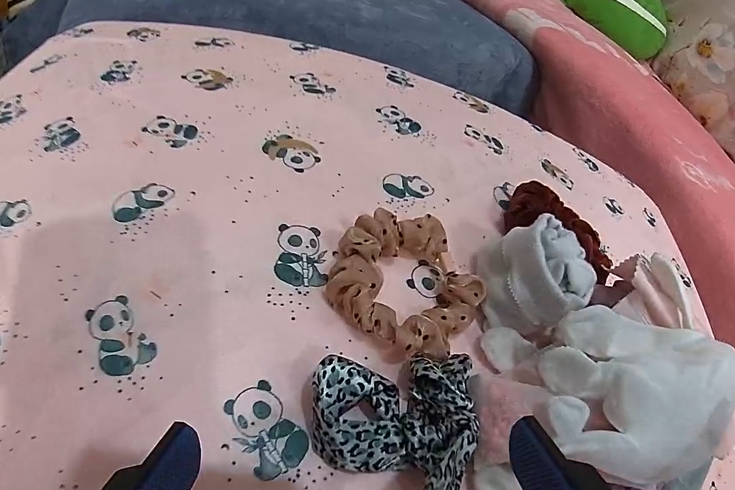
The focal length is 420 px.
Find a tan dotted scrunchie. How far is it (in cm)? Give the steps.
Pixel: (378, 235)
Edges: (343, 234), (468, 324)
Size in the image = sqrt((468 - 343)^2 + (324 - 234)^2) = 154 px
True size: about 7.1 cm
Depth = focal length * true size / size in the image = 420 * 7.1 / 154 = 19.4 cm
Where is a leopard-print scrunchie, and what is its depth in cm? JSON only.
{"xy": [431, 436], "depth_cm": 14.1}
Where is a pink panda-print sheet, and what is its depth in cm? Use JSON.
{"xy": [103, 262], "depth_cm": 15.8}
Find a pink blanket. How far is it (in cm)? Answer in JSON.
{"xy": [600, 100], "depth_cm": 47.3}
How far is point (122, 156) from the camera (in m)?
0.191
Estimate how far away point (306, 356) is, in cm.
16.4
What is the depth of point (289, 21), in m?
0.371
